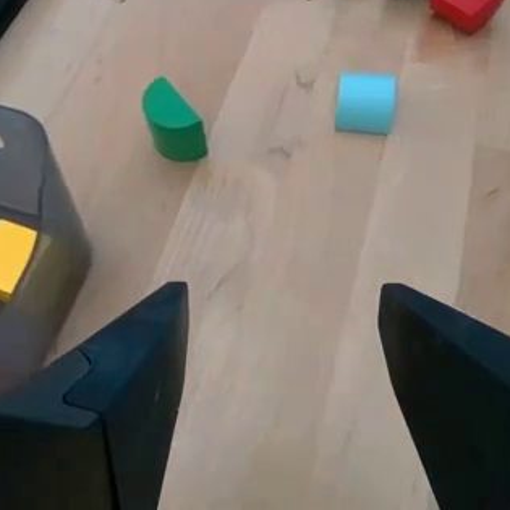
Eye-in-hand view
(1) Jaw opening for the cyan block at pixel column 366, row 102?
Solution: 1.2 in
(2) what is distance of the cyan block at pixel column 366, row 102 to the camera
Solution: 11.0 in
